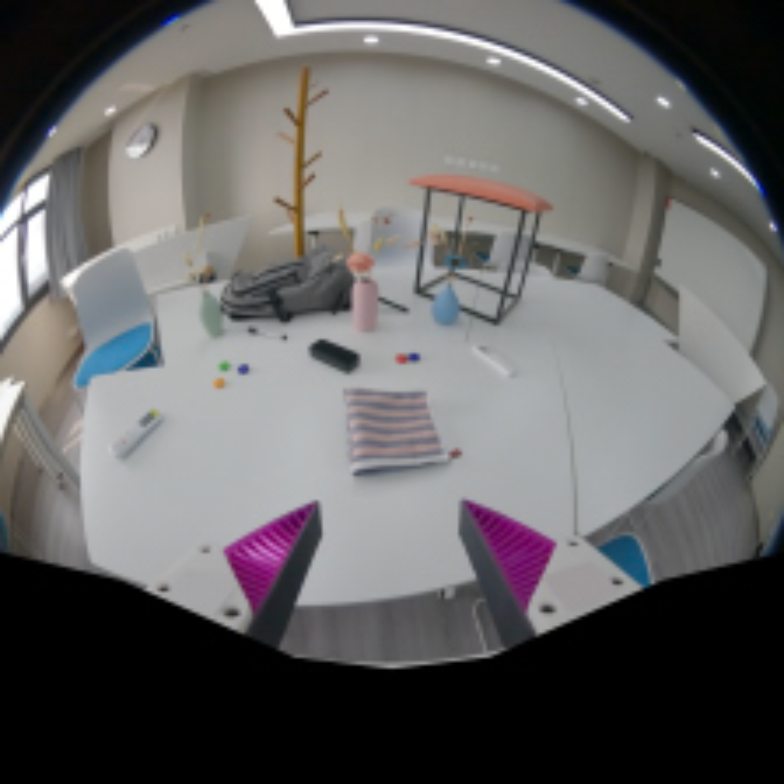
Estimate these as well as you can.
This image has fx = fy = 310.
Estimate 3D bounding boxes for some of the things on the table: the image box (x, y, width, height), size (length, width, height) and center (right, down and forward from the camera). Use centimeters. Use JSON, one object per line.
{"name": "striped cloth pouch", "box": [343, 388, 109, 88], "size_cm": [18.4, 17.6, 3.1], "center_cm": [0.0, 7.2, 59.3]}

